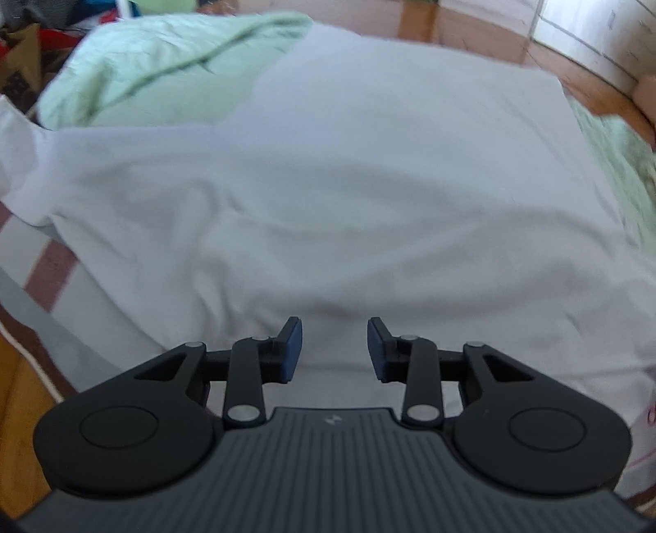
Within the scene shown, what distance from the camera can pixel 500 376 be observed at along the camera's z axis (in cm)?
8.1

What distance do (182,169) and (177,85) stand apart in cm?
16.2

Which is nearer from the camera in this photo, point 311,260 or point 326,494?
point 326,494

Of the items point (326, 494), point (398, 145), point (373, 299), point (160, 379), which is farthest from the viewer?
point (398, 145)

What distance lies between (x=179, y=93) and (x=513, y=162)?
390 mm

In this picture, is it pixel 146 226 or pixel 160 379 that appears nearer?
pixel 160 379

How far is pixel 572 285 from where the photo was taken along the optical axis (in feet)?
0.657

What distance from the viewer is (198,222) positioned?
0.214 metres

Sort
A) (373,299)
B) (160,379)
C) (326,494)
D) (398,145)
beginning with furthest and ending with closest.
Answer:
(398,145) > (373,299) > (160,379) > (326,494)

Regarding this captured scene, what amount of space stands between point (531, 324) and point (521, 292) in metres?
0.025

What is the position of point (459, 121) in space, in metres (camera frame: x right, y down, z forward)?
(0.143, -0.161, 0.300)

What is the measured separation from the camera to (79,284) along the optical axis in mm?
215

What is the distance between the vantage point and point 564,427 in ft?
0.154

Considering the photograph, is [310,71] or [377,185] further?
[310,71]

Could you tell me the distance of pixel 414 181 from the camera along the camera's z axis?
23.7 cm

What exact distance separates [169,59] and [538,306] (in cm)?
48.5

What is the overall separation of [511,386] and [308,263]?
15.0cm

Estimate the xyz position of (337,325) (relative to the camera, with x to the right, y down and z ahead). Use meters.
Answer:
(0.002, 0.036, 0.179)

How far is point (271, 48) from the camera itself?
1.155ft

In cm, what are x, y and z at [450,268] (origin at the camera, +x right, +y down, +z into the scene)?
(7.9, 0.3, 19.8)

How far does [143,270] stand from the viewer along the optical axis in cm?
20.4

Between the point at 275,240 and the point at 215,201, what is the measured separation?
6.1cm

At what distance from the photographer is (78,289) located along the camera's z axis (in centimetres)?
21.3
